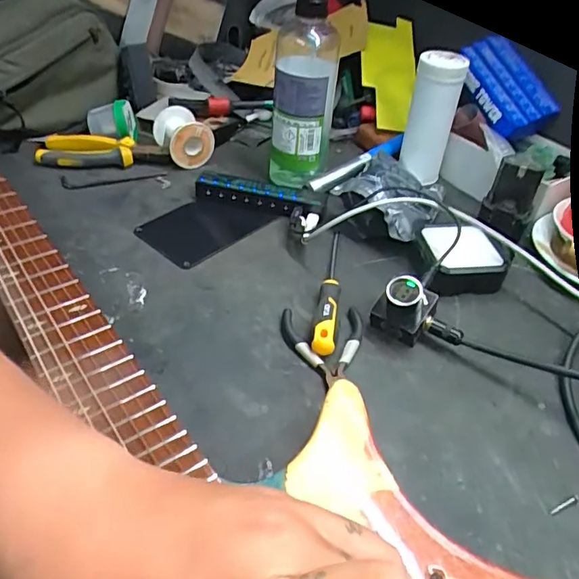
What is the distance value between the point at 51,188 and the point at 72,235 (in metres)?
0.099

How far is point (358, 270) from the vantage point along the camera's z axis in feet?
1.578

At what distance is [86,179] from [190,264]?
0.649ft

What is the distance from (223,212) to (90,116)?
0.750ft

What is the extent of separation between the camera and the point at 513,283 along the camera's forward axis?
0.481 metres

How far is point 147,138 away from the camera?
64.3 centimetres

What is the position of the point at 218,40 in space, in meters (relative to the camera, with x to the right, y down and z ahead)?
(-0.106, -0.369, 0.761)

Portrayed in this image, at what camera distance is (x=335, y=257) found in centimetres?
48.6

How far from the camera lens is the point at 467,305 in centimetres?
45.2

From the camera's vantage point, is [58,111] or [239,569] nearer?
[239,569]

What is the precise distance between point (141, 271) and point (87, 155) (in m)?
0.209

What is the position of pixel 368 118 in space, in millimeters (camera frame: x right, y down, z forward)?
(101, -218, 653)

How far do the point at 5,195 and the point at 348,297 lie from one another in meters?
0.318

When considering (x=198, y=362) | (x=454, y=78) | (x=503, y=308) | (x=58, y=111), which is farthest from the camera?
(x=58, y=111)

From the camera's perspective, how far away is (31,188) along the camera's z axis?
21.84 inches

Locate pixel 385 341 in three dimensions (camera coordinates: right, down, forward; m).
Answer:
(0.077, 0.042, 0.414)

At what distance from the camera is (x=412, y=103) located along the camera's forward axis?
0.551 meters

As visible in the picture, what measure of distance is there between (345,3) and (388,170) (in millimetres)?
220

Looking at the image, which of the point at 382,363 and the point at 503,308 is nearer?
the point at 382,363

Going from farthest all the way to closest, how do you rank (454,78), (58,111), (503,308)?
1. (58,111)
2. (454,78)
3. (503,308)

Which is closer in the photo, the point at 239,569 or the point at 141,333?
the point at 239,569

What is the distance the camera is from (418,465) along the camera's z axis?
33.6 cm

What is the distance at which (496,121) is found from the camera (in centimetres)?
56.2
